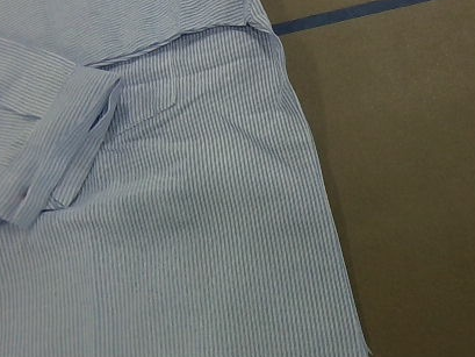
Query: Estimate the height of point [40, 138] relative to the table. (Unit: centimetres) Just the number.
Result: 1.9
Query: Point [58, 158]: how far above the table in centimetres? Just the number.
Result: 1.7
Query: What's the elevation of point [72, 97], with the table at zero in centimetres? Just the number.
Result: 1.9
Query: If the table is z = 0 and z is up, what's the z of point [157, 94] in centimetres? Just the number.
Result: 0.0
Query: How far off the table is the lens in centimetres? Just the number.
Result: 31.0
